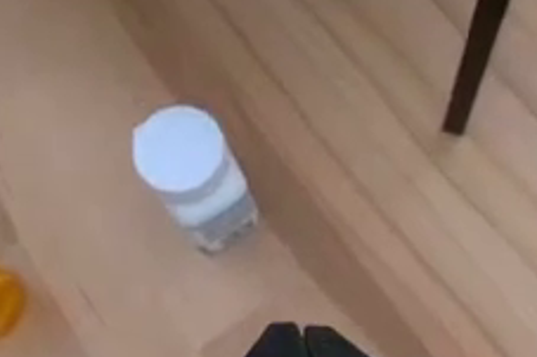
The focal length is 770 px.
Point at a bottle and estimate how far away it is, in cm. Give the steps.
Location: (180, 154)
Edge pixels: (163, 199), (228, 151)
Span in the image = sqrt((228 - 163)^2 + (199 - 151)^2) = 81 px
Physical span ≈ 3.4 cm
Depth = focal length * physical span / span in the image = 770 * 3.4 / 81 = 32.3 cm
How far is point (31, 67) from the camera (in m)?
0.438
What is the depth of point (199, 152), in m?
0.320
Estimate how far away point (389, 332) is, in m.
0.372
